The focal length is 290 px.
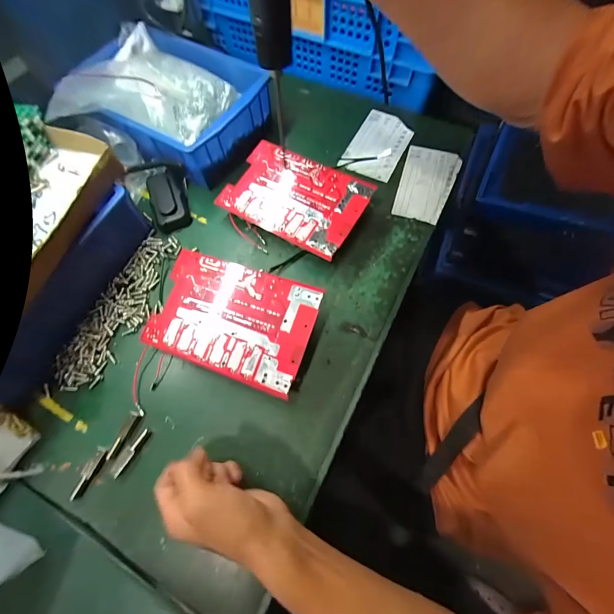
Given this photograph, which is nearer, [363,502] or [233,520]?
[233,520]

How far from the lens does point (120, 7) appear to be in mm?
476

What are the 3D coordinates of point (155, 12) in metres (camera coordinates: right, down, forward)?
(-0.260, -0.505, 0.504)

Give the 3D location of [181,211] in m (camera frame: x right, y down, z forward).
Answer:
(-0.189, -0.144, 0.443)

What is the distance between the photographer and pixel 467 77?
0.869 feet

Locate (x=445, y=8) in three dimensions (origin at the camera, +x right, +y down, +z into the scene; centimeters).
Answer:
(10.7, -23.1, 22.7)

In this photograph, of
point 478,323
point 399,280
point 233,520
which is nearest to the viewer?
point 233,520

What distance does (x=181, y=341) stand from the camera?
35.2cm

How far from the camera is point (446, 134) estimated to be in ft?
1.791

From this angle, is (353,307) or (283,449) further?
(353,307)

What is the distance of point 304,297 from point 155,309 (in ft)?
0.680

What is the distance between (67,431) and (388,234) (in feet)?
1.575

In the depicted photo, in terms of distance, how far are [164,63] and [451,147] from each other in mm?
517

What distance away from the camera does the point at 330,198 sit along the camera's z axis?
41.1 centimetres

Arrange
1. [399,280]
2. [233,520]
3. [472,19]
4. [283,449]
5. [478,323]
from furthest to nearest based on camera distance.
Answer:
[478,323] → [399,280] → [283,449] → [472,19] → [233,520]

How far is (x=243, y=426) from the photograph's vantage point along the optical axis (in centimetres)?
33.8

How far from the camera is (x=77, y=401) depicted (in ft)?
1.160

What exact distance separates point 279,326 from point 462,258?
0.557m

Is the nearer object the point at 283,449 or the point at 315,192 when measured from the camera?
the point at 283,449

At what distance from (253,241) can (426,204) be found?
0.271 metres

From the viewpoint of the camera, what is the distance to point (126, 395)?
1.160 feet

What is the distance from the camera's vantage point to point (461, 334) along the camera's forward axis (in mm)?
457

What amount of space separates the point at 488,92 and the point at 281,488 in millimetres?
437
